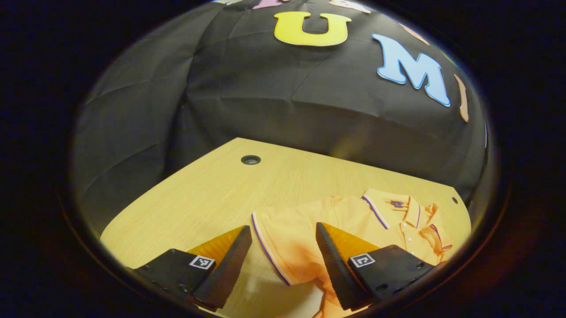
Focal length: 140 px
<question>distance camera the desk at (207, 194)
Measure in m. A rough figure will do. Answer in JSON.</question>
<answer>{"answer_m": 0.24}</answer>
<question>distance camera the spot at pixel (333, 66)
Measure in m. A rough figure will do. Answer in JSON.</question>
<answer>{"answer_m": 0.35}</answer>
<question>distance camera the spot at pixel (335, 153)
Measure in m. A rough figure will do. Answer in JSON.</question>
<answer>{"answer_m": 0.47}</answer>
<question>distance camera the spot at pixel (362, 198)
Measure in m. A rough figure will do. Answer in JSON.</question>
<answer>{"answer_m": 0.27}</answer>
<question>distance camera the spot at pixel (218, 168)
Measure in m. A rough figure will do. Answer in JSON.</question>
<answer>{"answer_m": 0.33}</answer>
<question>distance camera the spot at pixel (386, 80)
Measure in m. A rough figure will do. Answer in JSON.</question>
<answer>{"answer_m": 0.30}</answer>
